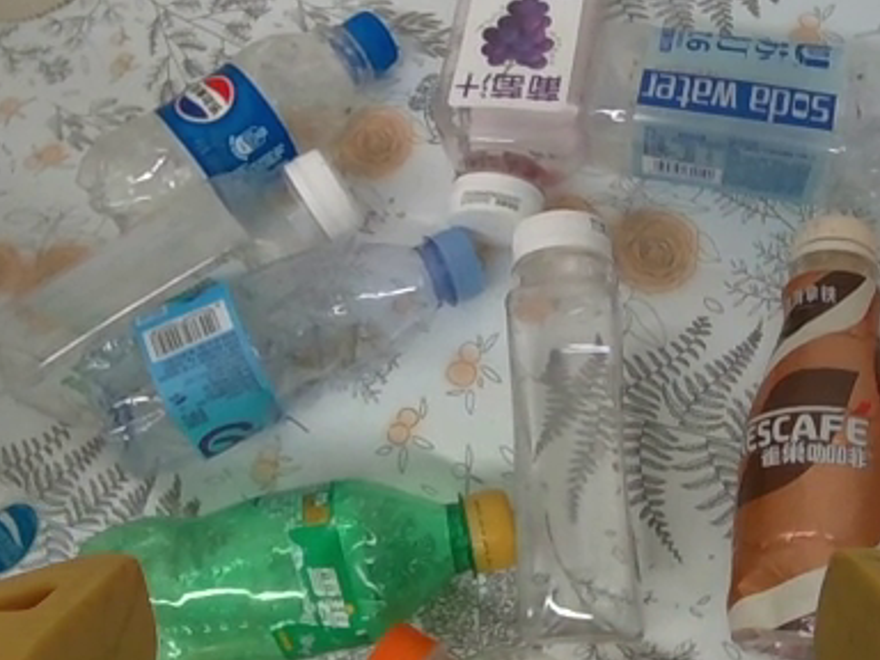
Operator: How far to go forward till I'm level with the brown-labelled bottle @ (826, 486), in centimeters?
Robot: 15.9 centimeters
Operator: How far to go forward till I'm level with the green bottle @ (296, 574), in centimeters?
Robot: 16.5 centimeters
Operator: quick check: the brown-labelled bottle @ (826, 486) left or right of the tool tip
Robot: right
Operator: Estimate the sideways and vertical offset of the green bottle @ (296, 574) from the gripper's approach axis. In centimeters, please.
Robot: left by 6.4 centimeters / down by 16.2 centimeters
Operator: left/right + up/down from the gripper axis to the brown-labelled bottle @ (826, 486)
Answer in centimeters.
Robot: right by 11.1 centimeters / down by 11.9 centimeters
